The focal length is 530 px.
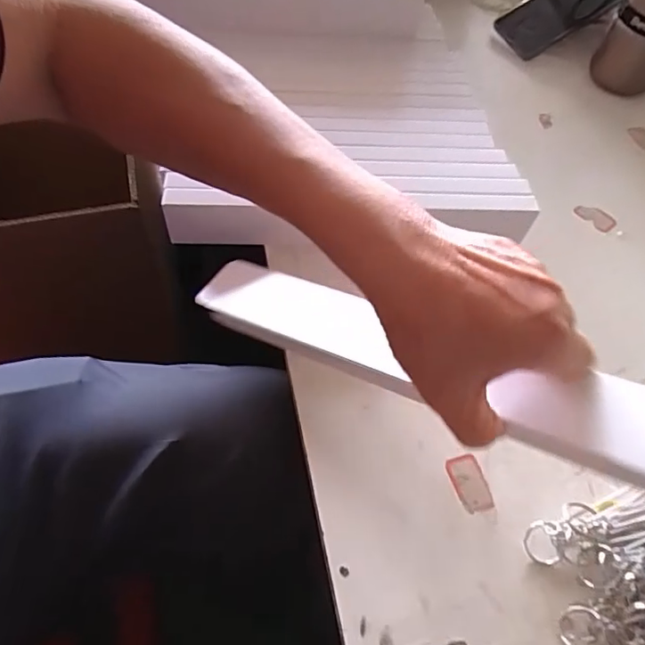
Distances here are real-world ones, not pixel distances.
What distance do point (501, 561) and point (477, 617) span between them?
35 millimetres

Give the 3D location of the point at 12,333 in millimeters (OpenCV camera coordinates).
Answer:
(-358, 11, 604)

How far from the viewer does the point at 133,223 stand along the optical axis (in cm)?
58.5

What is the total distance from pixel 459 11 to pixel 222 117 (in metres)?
0.598

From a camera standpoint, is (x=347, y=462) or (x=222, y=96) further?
(x=347, y=462)

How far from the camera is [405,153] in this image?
0.459 m

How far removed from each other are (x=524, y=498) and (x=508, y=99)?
428 mm

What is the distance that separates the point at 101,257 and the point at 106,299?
0.056m

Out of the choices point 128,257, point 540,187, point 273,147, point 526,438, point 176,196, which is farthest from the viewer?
point 128,257

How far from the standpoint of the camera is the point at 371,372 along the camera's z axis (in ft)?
1.136

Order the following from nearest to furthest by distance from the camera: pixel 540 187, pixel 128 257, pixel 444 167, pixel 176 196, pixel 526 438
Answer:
pixel 526 438
pixel 176 196
pixel 444 167
pixel 540 187
pixel 128 257

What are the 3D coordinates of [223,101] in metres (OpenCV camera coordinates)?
(-0.051, -0.114, 0.261)

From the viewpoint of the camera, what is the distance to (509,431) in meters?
0.309

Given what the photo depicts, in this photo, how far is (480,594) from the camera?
34.4cm

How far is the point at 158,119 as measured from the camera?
10.46 inches

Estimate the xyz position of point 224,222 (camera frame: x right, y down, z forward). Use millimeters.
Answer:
(-82, -85, 435)

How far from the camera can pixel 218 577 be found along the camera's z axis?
2.235 ft

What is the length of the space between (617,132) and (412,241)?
450mm

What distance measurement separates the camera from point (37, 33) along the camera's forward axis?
25.3cm

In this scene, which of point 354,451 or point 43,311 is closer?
point 354,451

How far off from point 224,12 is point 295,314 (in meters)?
0.349

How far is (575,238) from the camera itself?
49.3cm

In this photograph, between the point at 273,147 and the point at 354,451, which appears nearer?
the point at 273,147
